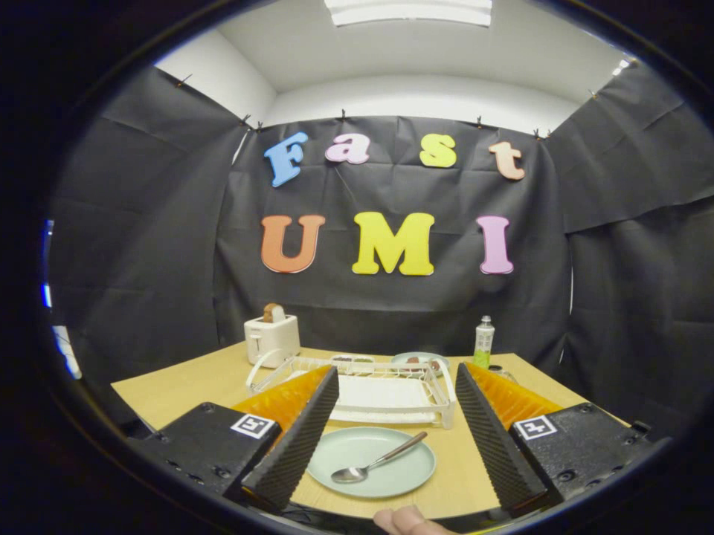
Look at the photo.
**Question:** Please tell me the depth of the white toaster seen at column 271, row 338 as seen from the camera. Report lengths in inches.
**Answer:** 26.4 inches.

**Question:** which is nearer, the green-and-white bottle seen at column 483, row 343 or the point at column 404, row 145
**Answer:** The green-and-white bottle seen at column 483, row 343.

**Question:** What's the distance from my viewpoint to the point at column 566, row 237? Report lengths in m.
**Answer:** 0.837 meters.

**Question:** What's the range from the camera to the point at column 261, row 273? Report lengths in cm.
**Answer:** 107.9 centimeters.

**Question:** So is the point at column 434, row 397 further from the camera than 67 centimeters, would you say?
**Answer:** No.

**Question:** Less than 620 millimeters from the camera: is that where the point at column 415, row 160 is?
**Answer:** No.

